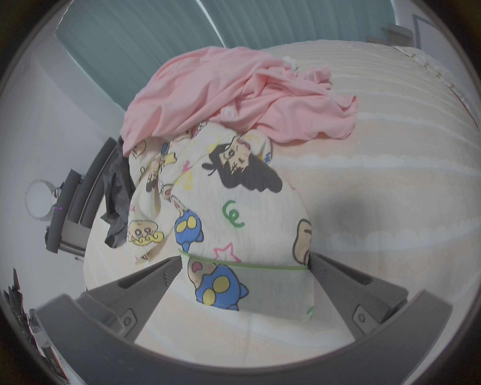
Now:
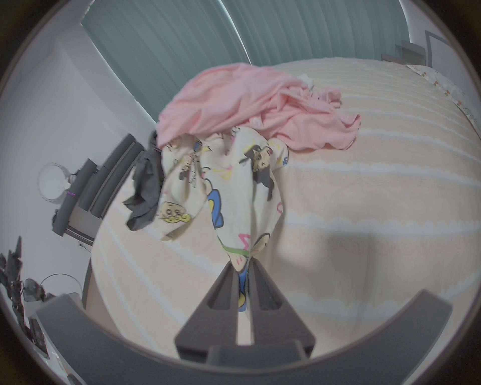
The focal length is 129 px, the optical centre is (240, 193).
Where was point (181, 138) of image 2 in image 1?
[145, 142]
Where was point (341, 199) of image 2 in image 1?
[344, 207]
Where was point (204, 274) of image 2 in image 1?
[183, 304]
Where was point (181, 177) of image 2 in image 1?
[148, 189]
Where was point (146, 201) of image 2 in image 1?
[121, 216]
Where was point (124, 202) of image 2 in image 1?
[101, 217]
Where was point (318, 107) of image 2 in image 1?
[306, 88]
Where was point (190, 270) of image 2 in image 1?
[169, 298]
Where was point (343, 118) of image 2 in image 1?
[338, 100]
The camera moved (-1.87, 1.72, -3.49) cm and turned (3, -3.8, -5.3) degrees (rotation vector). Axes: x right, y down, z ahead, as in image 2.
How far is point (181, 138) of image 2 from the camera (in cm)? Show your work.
Match in image 1: (145, 142)
Lens distortion: too large to triangulate
Depth by eye ≈ 20.5 cm
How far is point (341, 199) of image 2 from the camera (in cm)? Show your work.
Match in image 1: (344, 207)
Lens distortion: too large to triangulate
Depth by eye ≈ 11.5 cm
